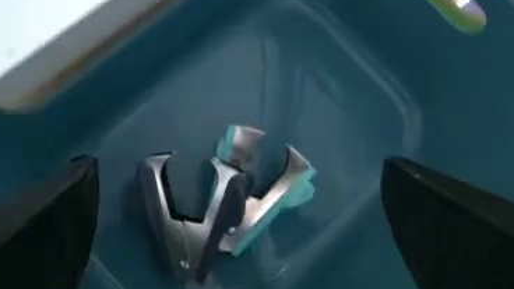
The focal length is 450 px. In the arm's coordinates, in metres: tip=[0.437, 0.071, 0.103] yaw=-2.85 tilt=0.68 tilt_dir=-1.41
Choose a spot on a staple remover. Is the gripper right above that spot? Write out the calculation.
Staple remover: at (222, 201)
Going straight down, the gripper lands at: (209, 212)
Error right in the image ≈ 0.005 m
Error up in the image ≈ 0.004 m
Image right, in the arm's axes = (cos(yaw), sin(yaw)) = (cos(-2.85), sin(-2.85)) = (-0.958, -0.287)
Image up, in the arm's axes = (-sin(yaw), cos(yaw)) = (0.287, -0.958)
Move = error right * image right + error up * image up = 0.005 * (-0.958, -0.287) + 0.004 * (0.287, -0.958) = (-0.004, -0.005) m
Goal = tip + move = (0.437, 0.071) + (-0.004, -0.005) = (0.433, 0.066) m
Distance to move = sqrt((-0.004)^2 + (-0.005)^2) = 0.006 m
Lined up (within 0.02 m)? 0.006 < 0.02, so yes
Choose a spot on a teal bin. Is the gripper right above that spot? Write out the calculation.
Teal bin: at (481, 112)
Going straight down, the gripper lands at: (209, 212)
Error right in the image ≈ 0.121 m
Error up in the image ≈ 0.043 m
Image right, in the arm's axes = (cos(yaw), sin(yaw)) = (cos(-2.85), sin(-2.85)) = (-0.958, -0.287)
Image up, in the arm's axes = (-sin(yaw), cos(yaw)) = (0.287, -0.958)
Move = error right * image right + error up * image up = 0.121 * (-0.958, -0.287) + 0.043 * (0.287, -0.958) = (-0.104, -0.076) m
Goal = tip + move = (0.437, 0.071) + (-0.104, -0.076) = (0.333, -0.005) m
Distance to move = sqrt((-0.104)^2 + (-0.076)^2) = 0.129 m
Lined up (within 0.02 m)? 0.129 >= 0.02, so no
